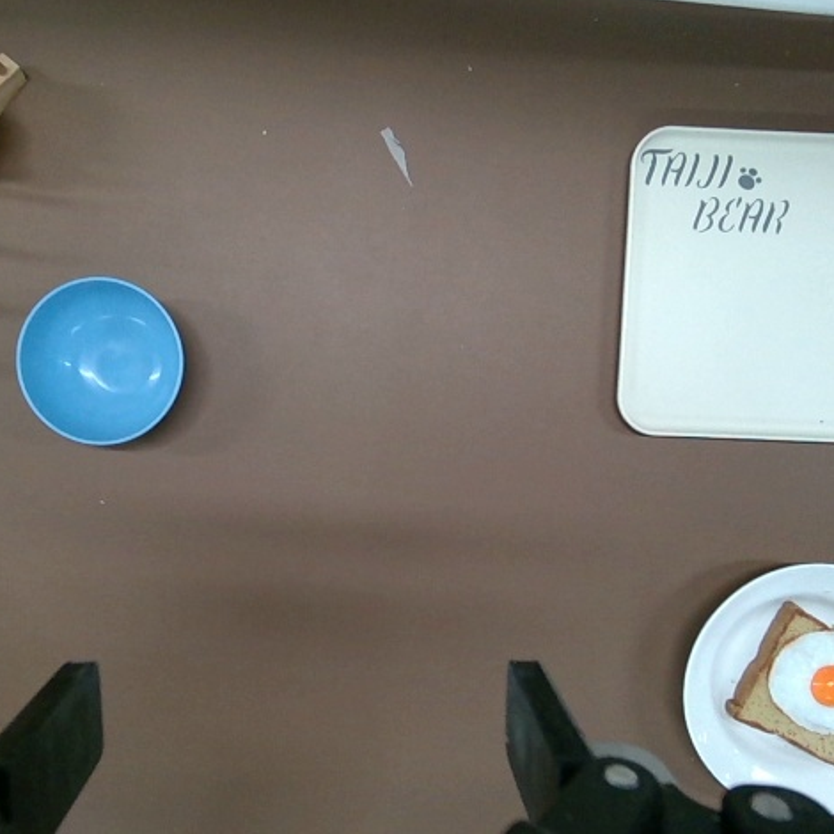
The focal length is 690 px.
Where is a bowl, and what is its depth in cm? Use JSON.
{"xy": [98, 346], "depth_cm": 58.4}
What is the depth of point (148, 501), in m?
0.607
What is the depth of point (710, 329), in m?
0.597
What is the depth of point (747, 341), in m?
0.597
